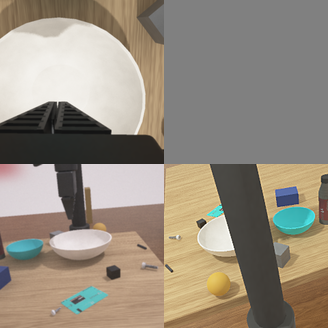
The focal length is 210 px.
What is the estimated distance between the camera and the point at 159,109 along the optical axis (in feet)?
0.970

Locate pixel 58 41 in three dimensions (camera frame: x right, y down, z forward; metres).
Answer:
(-0.028, -0.048, 0.246)

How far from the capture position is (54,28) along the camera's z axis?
0.226 m

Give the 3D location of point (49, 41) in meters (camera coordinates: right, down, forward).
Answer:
(-0.039, -0.047, 0.245)

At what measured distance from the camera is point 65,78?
0.272 metres

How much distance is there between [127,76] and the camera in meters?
0.245

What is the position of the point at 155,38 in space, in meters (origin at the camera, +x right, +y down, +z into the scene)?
(0.087, -0.051, 0.255)

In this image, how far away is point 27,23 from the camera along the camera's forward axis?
0.204m

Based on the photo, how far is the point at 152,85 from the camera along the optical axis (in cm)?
28.6

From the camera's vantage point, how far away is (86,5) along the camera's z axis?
0.830 ft

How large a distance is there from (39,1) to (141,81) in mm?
150

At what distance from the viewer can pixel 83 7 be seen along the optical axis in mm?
253

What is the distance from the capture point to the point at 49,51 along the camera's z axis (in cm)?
25.6
